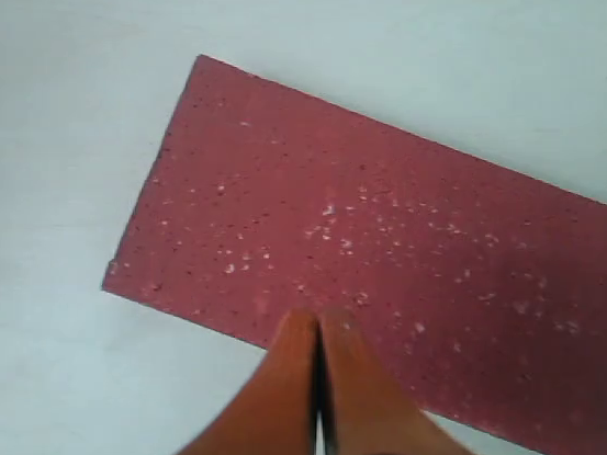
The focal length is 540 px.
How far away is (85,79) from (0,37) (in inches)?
2.03

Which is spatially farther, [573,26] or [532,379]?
[573,26]

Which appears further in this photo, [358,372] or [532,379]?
[532,379]

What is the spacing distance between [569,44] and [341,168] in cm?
18.0

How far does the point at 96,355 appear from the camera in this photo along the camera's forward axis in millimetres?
279

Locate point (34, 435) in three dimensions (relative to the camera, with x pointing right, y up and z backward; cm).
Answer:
(-13.1, -10.1, -27.2)

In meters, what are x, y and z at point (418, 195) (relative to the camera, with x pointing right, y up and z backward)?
(0.054, 0.015, -0.251)

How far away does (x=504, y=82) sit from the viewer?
0.317m

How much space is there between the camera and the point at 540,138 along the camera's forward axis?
31.3 centimetres

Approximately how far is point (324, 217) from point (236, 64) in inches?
4.62

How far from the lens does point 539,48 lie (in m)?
0.321

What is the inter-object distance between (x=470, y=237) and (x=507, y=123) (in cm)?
10.0

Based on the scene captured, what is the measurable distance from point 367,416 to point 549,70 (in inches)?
12.00

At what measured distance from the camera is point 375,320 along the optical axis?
0.798ft

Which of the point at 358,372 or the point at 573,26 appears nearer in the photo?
the point at 358,372

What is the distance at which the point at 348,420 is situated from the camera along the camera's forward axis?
0.249ft

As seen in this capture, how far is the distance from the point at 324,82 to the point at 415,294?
0.446 feet

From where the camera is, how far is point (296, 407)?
3.14 inches

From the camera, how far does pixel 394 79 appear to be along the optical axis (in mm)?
312

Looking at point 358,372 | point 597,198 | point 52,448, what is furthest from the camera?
point 597,198

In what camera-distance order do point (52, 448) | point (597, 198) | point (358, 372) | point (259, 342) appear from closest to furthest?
point (358, 372) → point (259, 342) → point (52, 448) → point (597, 198)

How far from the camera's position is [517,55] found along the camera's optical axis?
320mm

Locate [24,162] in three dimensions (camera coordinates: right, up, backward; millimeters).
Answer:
(-148, 34, -290)
